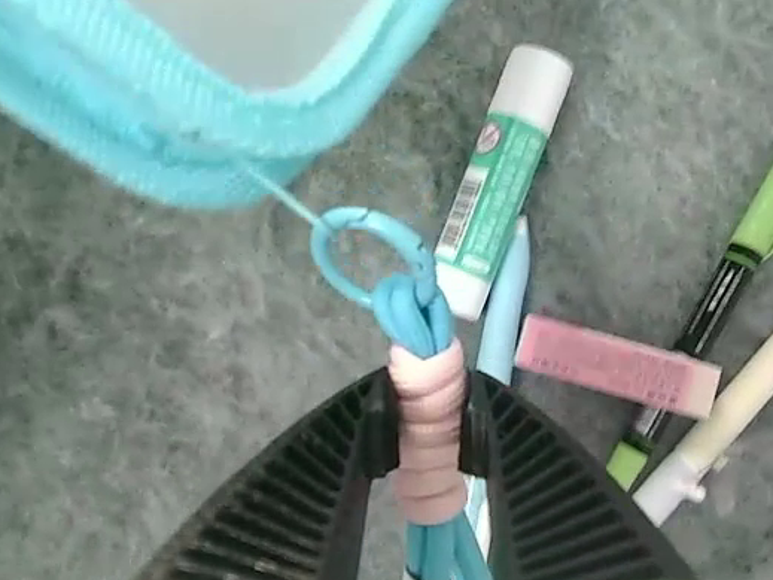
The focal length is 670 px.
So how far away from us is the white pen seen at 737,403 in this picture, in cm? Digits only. 21.5
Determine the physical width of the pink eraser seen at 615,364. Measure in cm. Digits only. 1.7
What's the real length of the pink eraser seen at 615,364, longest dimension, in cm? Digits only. 6.0
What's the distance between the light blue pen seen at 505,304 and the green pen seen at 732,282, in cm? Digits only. 7.4
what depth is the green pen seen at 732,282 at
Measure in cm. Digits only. 21.5
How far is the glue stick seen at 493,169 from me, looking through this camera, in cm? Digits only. 19.5
